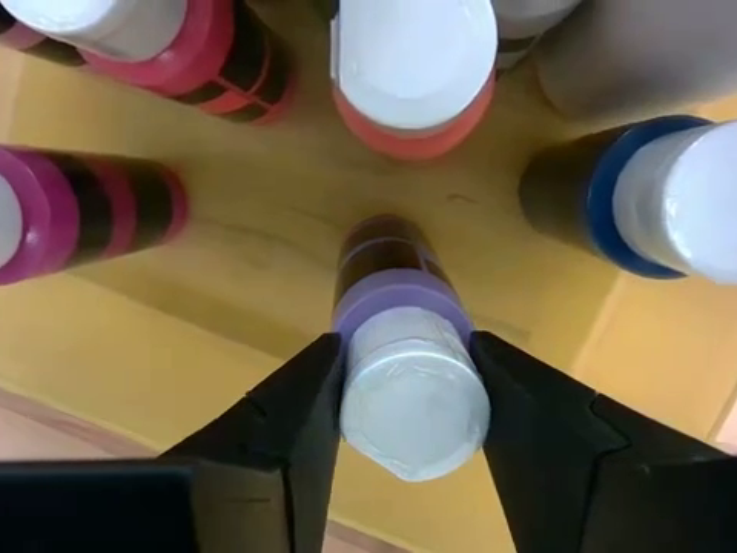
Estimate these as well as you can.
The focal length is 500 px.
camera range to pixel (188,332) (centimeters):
19.9
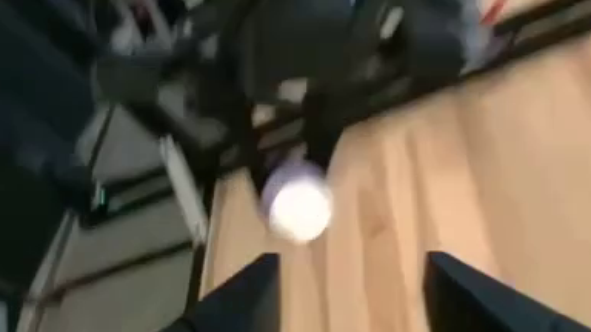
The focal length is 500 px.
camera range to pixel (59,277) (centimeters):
238.7
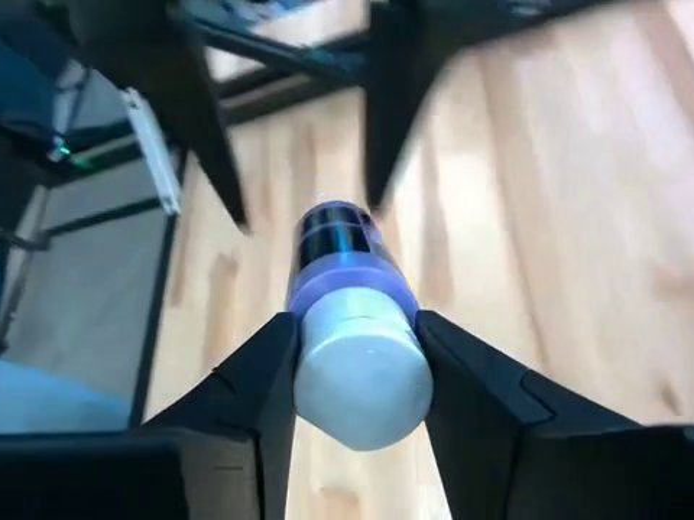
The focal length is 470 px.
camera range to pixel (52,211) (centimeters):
215.2
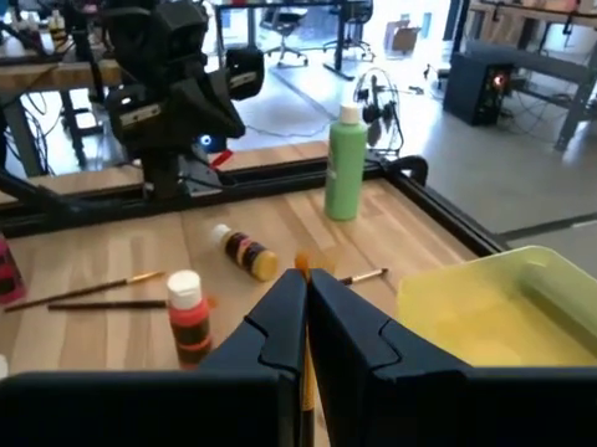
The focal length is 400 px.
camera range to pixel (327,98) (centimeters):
363.8
